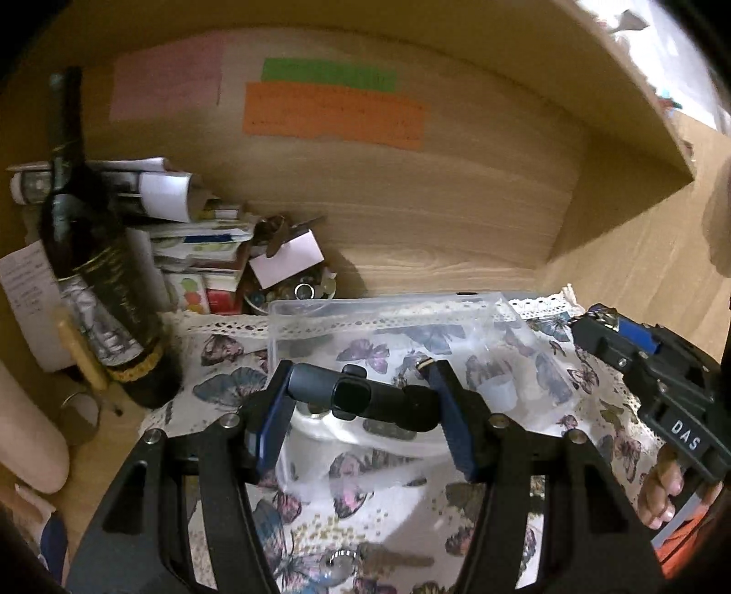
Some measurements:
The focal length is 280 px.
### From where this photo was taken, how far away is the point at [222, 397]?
21.6 cm

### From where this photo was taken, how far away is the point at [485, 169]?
33.1 cm

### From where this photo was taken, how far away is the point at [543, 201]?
38.0 cm

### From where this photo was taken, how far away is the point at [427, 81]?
24.6 cm

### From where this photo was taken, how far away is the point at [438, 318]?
36.0 cm

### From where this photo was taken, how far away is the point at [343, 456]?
20.4 cm

